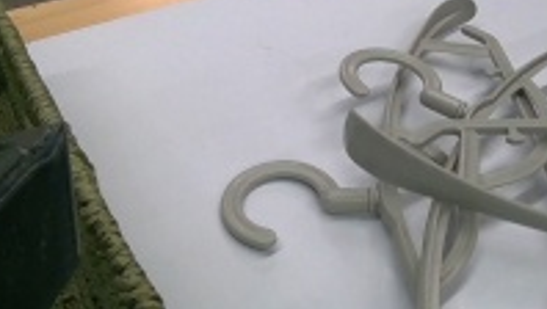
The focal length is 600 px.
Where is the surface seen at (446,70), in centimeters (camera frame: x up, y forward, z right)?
(6.2, 43.2, 12.6)

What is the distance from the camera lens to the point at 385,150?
0.306 m

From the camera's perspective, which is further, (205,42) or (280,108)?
(205,42)

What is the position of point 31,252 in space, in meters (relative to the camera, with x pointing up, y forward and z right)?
(-0.013, 0.082, -0.032)

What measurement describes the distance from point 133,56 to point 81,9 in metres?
0.112

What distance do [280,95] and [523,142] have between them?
0.512ft

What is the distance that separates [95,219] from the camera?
0.162m

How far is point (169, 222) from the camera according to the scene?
32.0 centimetres

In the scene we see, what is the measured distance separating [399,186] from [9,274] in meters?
0.257

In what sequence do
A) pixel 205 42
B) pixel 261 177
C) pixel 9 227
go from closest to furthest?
pixel 9 227 → pixel 261 177 → pixel 205 42

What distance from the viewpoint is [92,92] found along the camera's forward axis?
40.1 cm

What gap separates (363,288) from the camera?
29.2 cm

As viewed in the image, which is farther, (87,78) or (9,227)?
(87,78)

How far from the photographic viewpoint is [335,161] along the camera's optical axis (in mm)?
358

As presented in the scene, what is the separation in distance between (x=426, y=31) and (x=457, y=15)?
4.2 centimetres

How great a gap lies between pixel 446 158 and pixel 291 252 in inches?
4.60

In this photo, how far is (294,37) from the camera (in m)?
0.461

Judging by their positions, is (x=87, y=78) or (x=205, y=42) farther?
(x=205, y=42)

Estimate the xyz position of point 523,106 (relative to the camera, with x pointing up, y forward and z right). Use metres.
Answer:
(0.031, 0.376, 0.159)

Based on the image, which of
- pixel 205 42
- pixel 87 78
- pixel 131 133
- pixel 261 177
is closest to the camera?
pixel 261 177

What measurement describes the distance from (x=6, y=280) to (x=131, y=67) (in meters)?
0.361

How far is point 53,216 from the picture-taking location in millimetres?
87

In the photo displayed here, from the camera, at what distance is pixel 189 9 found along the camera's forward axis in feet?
1.595
